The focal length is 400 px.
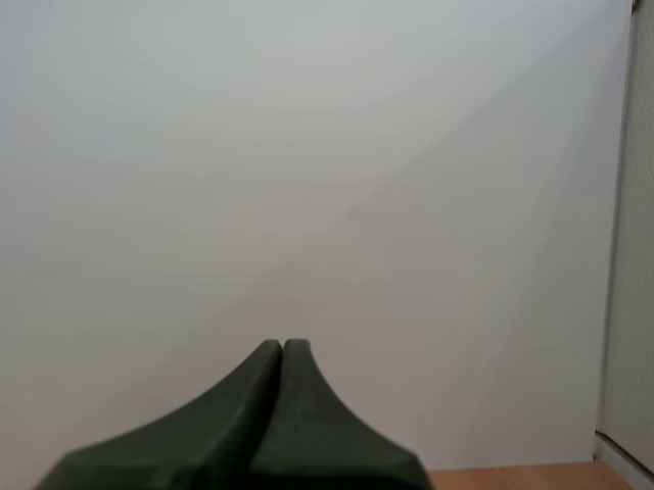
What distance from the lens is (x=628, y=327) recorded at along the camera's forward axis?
0.503 metres

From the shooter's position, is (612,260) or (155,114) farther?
(612,260)

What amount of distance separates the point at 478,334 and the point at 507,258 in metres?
0.107

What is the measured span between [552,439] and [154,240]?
23.78 inches

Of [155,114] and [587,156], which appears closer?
[155,114]

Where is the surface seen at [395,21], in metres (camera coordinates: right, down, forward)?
(0.078, -0.267, 0.461)

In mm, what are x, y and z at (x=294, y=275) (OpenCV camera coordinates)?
(-44, 33, 498)

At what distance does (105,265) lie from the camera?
0.485m

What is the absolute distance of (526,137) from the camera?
49.0 cm

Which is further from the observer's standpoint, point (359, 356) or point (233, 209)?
point (359, 356)

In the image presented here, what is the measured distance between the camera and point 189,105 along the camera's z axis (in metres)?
0.461

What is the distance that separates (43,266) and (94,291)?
6.7 cm

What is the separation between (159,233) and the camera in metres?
0.482

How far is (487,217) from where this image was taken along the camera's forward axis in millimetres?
501

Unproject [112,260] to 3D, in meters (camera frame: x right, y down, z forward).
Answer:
(-0.266, 0.014, 0.484)

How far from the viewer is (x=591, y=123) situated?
49.3 centimetres

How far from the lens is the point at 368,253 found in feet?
1.636

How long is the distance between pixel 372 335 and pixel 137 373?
308 mm

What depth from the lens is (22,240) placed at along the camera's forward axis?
475 millimetres

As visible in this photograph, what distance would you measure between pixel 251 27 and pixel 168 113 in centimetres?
14.0

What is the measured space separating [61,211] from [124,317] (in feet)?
0.487
